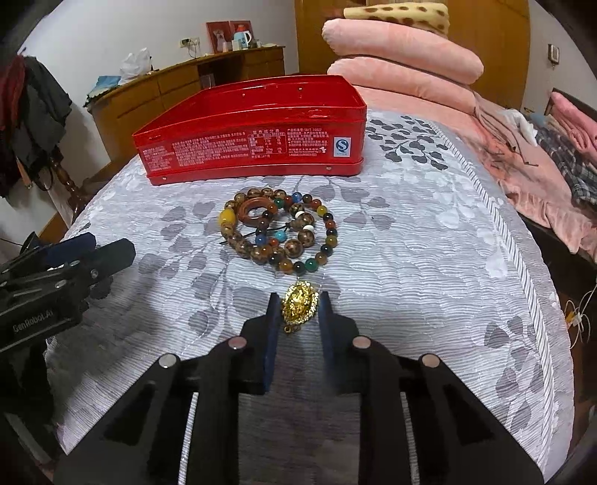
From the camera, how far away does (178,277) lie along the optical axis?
14.2cm

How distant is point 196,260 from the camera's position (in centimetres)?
15.1

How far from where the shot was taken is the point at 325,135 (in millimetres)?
179

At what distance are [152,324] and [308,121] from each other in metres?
0.190

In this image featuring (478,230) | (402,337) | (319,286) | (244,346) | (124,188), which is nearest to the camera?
(244,346)

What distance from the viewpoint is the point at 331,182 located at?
20.3 cm

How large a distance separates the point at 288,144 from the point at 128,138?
4.975 feet

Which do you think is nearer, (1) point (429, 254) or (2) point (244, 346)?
(2) point (244, 346)

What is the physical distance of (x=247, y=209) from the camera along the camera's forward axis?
6.93 inches

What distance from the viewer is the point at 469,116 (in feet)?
1.915

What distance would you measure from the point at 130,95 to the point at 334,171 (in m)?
1.567

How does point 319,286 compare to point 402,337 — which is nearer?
point 402,337

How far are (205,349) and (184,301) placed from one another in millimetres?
37

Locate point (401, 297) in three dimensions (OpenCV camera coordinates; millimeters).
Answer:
(60, 31, 124)

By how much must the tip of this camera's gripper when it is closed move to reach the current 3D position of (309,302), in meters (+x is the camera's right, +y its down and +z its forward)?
(0.004, -0.006, -0.009)

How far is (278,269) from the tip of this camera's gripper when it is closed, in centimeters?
2.8

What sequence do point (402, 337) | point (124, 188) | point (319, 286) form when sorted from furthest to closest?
point (124, 188), point (319, 286), point (402, 337)

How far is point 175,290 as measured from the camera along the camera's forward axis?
0.135 m

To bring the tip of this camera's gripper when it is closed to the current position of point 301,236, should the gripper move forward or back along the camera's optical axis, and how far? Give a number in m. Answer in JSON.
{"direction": "forward", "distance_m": 0.020}

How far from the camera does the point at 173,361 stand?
0.059m

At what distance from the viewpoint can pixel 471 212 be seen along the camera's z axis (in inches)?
6.67

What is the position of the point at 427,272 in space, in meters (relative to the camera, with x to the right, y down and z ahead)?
(0.084, 0.018, 0.133)

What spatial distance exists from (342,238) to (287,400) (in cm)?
10.9

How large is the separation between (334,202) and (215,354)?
0.486 feet

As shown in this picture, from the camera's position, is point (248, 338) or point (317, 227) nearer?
point (248, 338)

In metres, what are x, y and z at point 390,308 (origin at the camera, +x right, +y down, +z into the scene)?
(0.052, 0.036, 0.121)

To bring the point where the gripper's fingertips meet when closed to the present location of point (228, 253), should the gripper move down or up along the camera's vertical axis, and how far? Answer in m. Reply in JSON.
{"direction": "up", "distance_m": 0.030}
